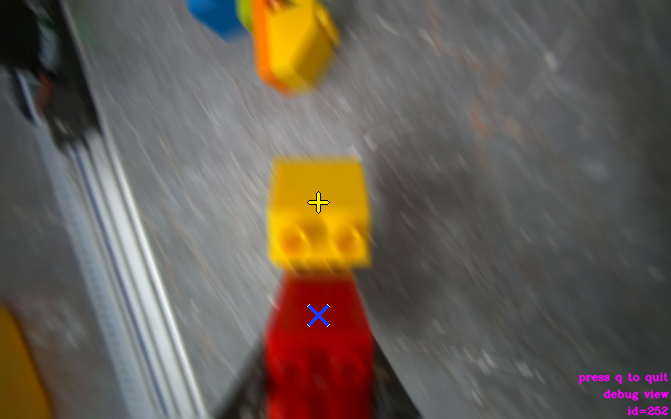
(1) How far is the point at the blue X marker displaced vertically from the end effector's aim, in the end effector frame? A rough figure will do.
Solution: 1 inch up
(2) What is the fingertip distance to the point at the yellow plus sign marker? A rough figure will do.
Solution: ~2 inches
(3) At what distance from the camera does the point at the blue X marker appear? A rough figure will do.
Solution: ~3 inches
